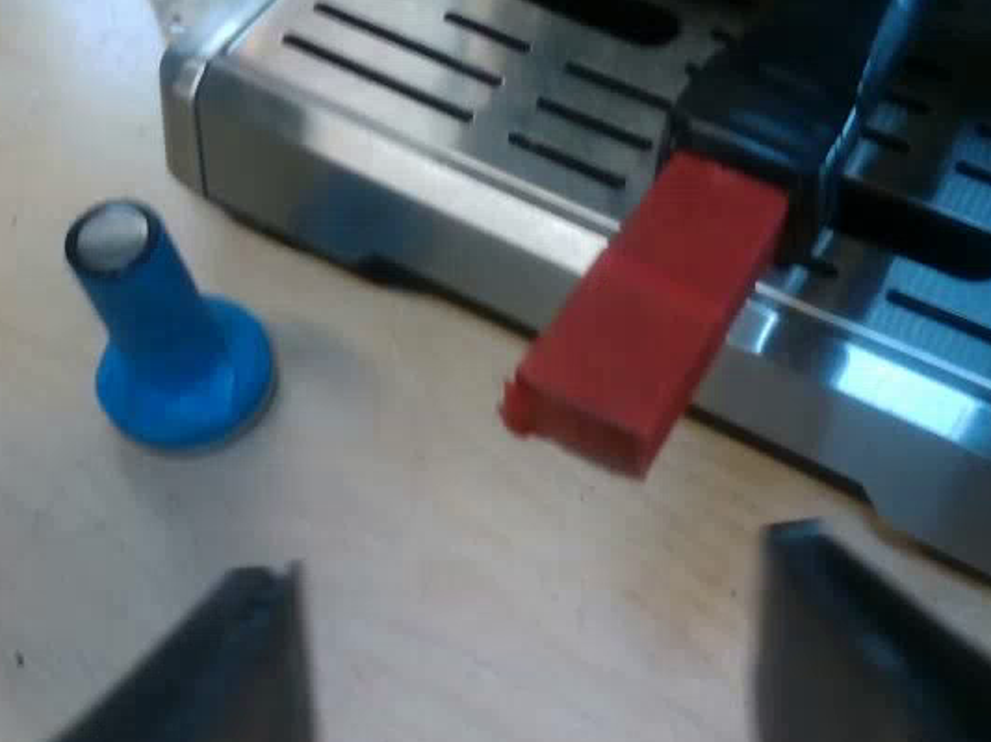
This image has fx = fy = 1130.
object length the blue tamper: 7.2 cm
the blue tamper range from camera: 30.9 cm
